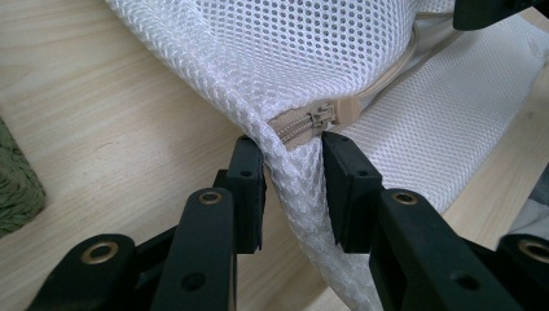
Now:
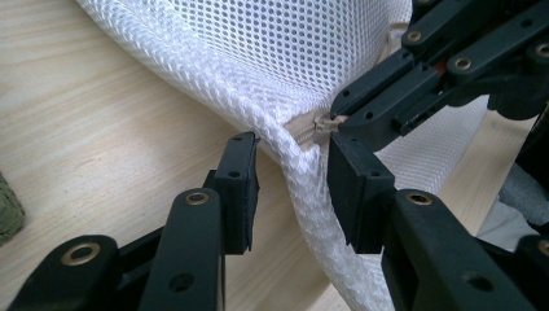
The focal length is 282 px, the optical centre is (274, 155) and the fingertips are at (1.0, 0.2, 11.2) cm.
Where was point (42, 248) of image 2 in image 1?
[62, 228]
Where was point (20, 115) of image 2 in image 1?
[41, 97]
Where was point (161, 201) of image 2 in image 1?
[178, 186]
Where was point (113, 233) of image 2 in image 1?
[131, 217]
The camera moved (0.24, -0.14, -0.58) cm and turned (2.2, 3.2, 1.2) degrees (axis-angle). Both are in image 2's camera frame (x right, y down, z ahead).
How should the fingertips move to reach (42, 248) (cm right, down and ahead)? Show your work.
In image 1: (62, 228)
Lens distortion: small
Corrected for the turn = (62, 228) rotated by (-2.2, -3.2, -1.2) degrees = (35, 248)
Parallax in x = 35 - 42 = -7 px, too small to triangulate
Estimated depth ~ 11.8 cm
Right of the camera = (x - centre x) * depth / focal length = (42 - 274) * 11.8 / 282 = -9.7 cm
Down from the camera = (y - centre y) * depth / focal length = (248 - 155) * 11.8 / 282 = 3.9 cm
Offset = (right, down, depth) - fingertips = (-9.7, 3.9, 11.8) - (1.0, 0.2, 11.2) = (-10.7, 3.7, 0.6) cm
Between the fingers? no
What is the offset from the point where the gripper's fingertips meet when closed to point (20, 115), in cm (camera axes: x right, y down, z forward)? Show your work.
In image 1: (41, 97)
Lens distortion: small
Corrected for the turn = (41, 97) rotated by (-2.2, -3.2, -1.2) degrees = (14, 111)
Parallax in x = 14 - 20 = -6 px, too small to triangulate
Estimated depth ~ 14.0 cm
Right of the camera ~ -12.8 cm
Down from the camera ~ -2.0 cm
Offset = (right, down, depth) - fingertips = (-12.8, -2.0, 14.0) - (1.0, 0.2, 11.2) = (-13.8, -2.2, 2.8) cm
Between the fingers? no
